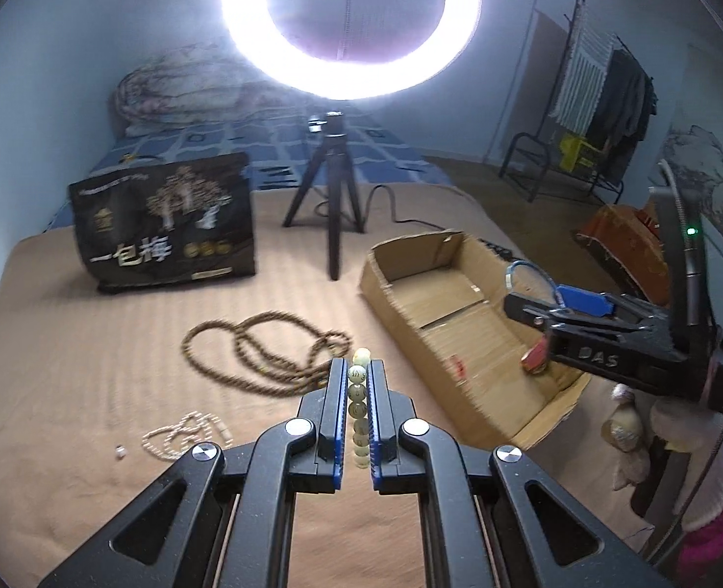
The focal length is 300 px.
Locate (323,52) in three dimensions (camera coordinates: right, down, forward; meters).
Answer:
(-0.037, -0.248, 0.236)

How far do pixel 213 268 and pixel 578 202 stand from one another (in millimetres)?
2673

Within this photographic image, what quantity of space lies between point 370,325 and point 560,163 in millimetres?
2148

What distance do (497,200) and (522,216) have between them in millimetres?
173

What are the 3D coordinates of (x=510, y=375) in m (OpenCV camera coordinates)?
(0.173, 0.094, 0.312)

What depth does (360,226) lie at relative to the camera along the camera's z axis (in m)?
0.464

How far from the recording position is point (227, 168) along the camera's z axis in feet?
0.919

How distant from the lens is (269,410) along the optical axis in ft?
0.825

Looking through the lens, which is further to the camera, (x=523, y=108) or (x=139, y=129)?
(x=523, y=108)

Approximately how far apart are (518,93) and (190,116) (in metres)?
2.073

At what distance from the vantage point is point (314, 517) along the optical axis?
0.192m

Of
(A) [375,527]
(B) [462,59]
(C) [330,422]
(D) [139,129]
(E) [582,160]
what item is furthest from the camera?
(E) [582,160]

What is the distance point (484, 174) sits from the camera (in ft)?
5.947

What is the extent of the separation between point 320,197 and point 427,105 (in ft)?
4.960

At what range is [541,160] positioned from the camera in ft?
5.222

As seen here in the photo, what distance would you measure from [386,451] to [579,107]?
2.289 metres

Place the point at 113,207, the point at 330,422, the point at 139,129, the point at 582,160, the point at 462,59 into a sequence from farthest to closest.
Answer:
the point at 582,160, the point at 462,59, the point at 139,129, the point at 113,207, the point at 330,422

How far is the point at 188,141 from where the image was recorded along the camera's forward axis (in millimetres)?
700

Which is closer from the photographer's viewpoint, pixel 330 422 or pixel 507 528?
pixel 507 528

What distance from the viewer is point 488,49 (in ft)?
4.306

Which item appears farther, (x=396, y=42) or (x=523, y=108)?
(x=523, y=108)

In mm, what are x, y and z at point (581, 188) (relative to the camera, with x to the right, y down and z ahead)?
(2185, -1036, 2270)

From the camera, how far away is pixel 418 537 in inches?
7.44
